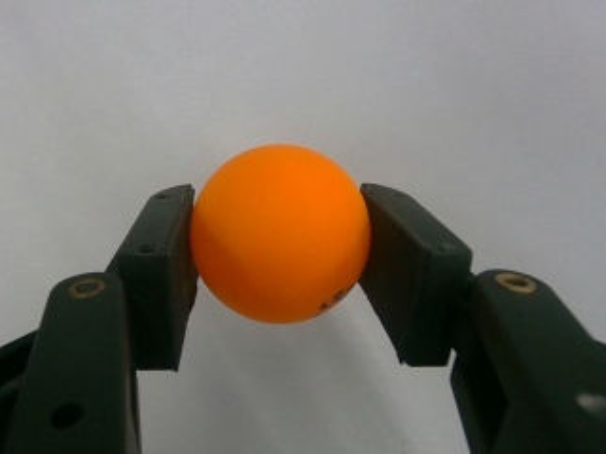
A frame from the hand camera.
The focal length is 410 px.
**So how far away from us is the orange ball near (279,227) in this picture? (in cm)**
8.7 cm

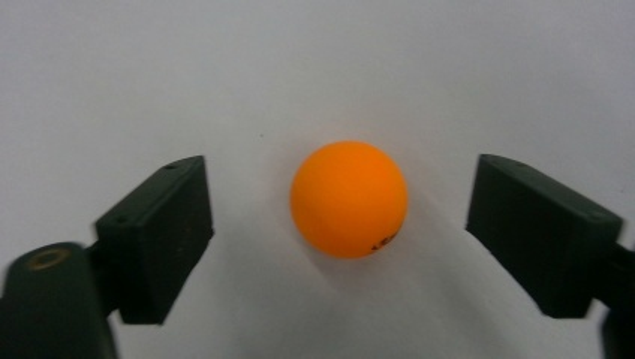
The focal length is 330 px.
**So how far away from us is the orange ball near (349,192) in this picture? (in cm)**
9.7 cm

